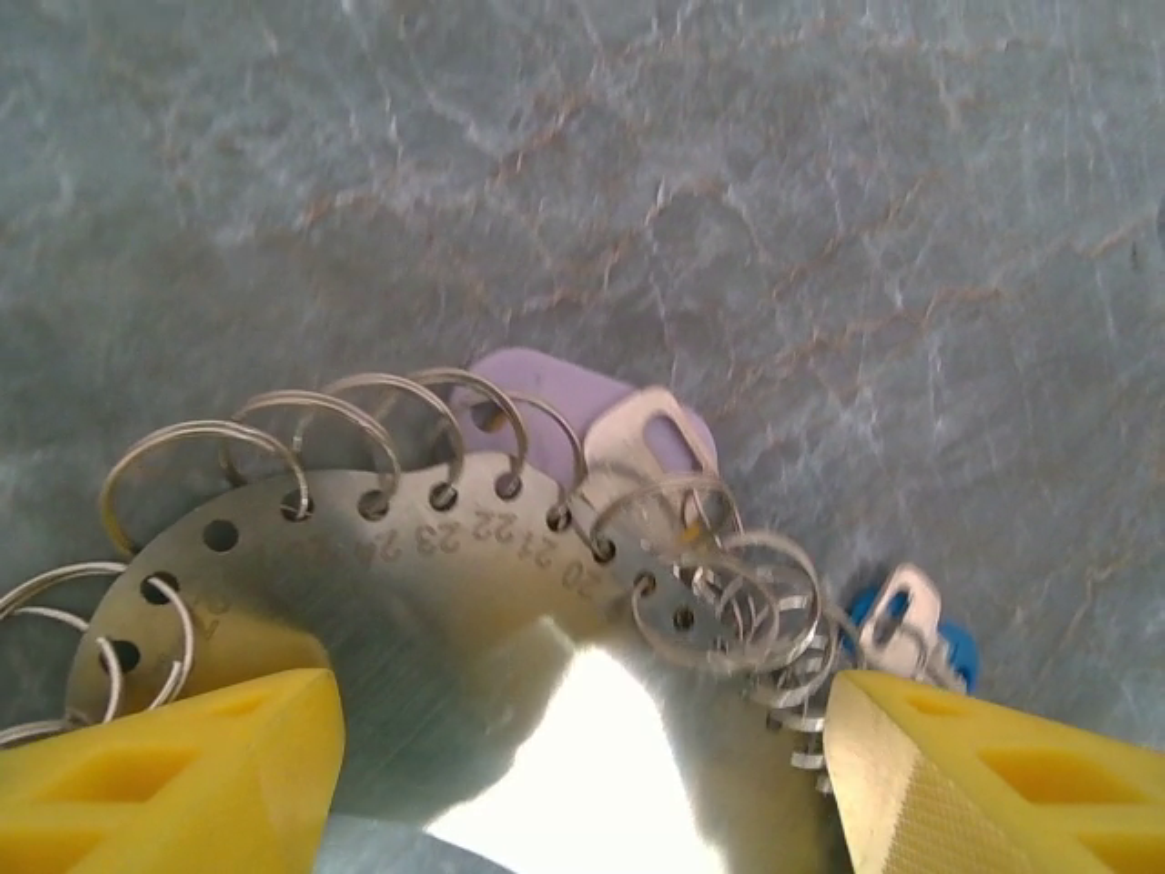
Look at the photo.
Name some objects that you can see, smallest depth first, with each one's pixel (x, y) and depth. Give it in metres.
metal key ring: [179, 672]; 0.086 m
metal key ring: [233, 430]; 0.094 m
metal key ring: [339, 386]; 0.100 m
metal key ring: [346, 410]; 0.101 m
round metal disc: [505, 701]; 0.106 m
metal key ring: [492, 392]; 0.111 m
purple key tag: [597, 408]; 0.120 m
metal key ring: [725, 660]; 0.125 m
metal key ring: [688, 483]; 0.129 m
metal key ring: [805, 721]; 0.130 m
metal key ring: [774, 541]; 0.140 m

